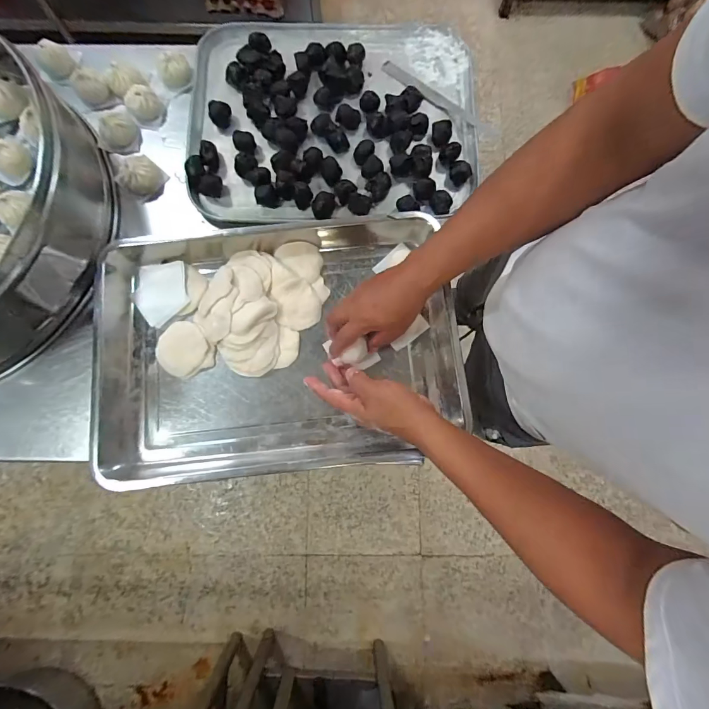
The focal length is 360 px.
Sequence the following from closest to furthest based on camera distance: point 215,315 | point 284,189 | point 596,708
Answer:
point 215,315 < point 284,189 < point 596,708

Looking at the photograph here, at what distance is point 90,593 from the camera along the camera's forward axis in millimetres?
1220

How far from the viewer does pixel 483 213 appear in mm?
375

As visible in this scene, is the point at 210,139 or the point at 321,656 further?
the point at 321,656

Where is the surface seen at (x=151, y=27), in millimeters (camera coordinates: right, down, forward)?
(-802, -1290, 1422)

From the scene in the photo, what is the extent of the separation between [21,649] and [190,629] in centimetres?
56.9

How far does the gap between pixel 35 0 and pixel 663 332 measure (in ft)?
7.110

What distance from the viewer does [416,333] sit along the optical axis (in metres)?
0.538

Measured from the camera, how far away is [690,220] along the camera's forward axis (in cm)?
20.8

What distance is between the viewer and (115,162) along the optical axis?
0.592 m

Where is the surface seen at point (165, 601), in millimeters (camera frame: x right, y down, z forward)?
(-643, 841, 1229)

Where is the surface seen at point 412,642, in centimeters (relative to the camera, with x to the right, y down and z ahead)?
(20.2, 99.5, 124.5)

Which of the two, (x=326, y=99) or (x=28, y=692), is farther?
(x=28, y=692)

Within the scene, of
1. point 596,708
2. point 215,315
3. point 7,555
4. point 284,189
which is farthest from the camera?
point 7,555

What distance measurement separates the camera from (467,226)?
1.270 feet

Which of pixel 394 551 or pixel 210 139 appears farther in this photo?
pixel 394 551

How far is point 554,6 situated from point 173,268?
2071mm

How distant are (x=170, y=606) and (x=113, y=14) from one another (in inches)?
87.49

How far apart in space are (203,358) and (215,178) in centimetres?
27.8

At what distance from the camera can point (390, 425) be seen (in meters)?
0.406

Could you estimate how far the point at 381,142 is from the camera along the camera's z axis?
1.877 ft

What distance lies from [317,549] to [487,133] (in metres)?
1.804

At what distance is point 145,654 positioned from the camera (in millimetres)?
1196
